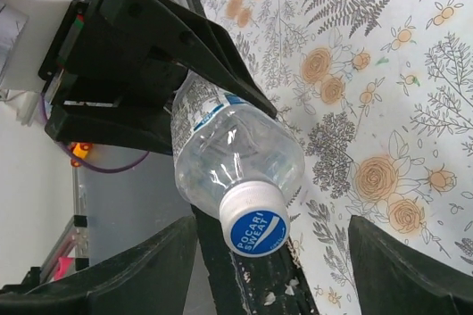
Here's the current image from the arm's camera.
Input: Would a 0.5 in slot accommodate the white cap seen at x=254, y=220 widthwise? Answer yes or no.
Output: No
